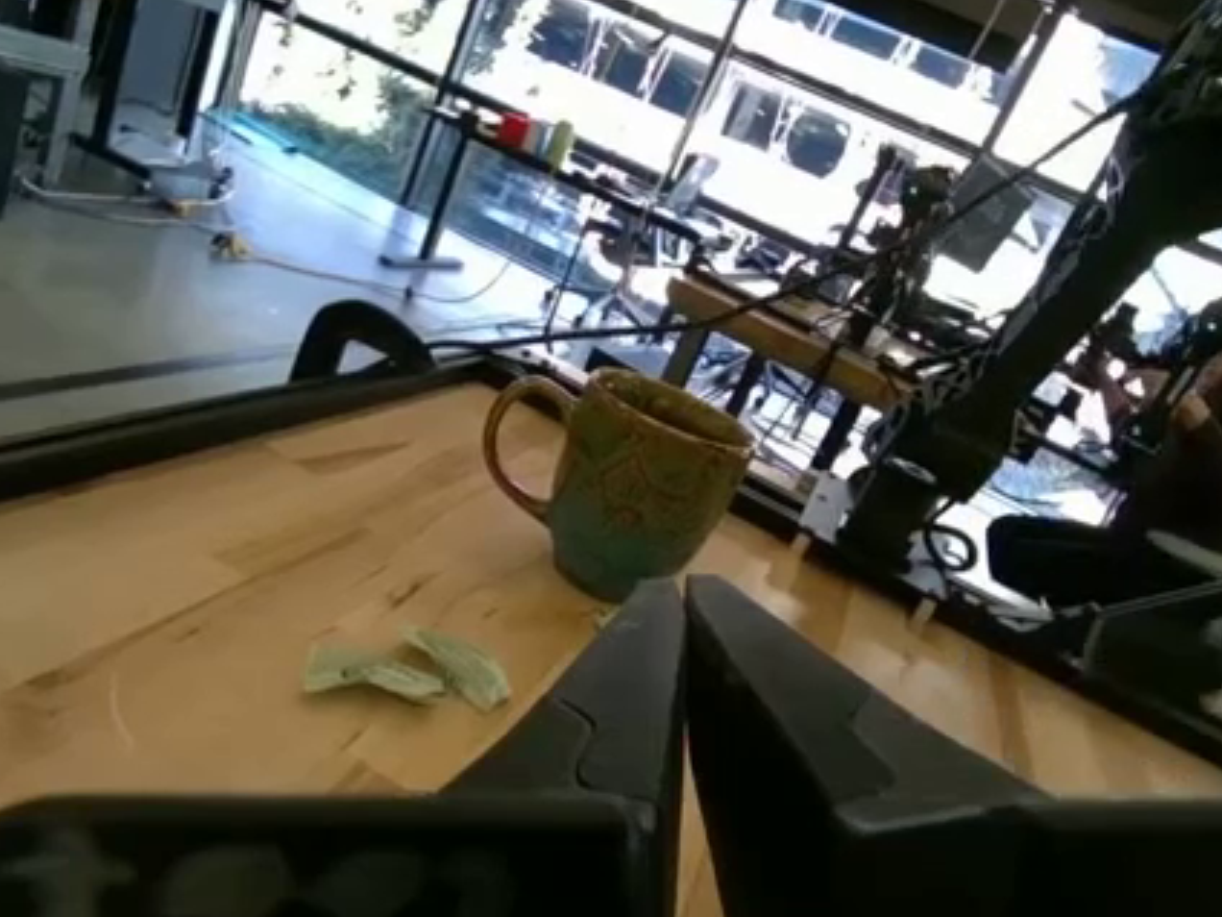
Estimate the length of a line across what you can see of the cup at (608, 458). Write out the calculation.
Physical size ≈ 12.5 cm
Edge pixels: (556, 564), (649, 378)
Size in the image = sqrt((649 - 556)^2 + (564 - 378)^2) = 208 px
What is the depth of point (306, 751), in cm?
33.8
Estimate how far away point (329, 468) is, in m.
0.547
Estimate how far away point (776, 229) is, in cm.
427.7
